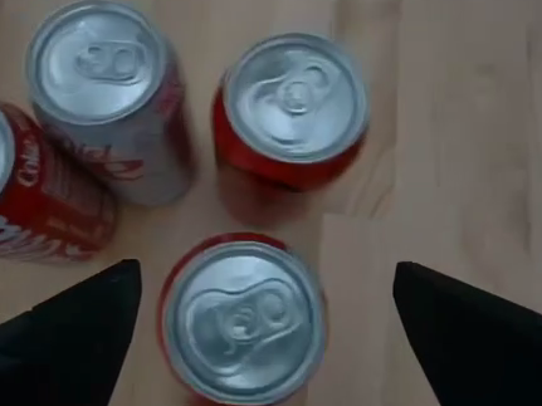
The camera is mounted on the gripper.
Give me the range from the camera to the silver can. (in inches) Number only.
6.1
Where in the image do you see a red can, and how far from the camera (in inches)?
[243, 319], 5.7 in
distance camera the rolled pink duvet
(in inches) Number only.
Not in view.
